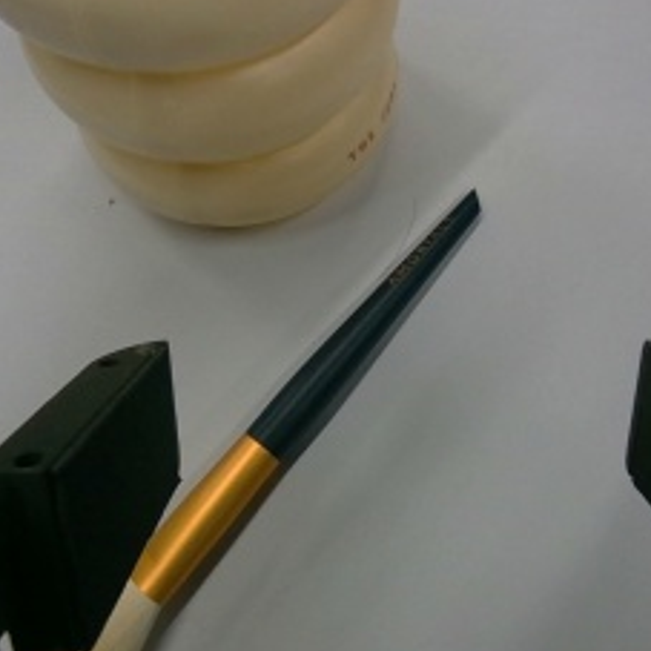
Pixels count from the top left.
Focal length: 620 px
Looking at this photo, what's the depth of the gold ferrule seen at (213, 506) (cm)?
~16.2 centimetres
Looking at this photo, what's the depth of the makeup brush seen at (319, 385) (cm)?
~17.6 centimetres
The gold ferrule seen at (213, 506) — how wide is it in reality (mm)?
~13 millimetres
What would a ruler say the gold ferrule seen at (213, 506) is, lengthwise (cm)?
~4.7 centimetres
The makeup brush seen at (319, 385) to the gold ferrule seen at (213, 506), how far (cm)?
~4.3 centimetres
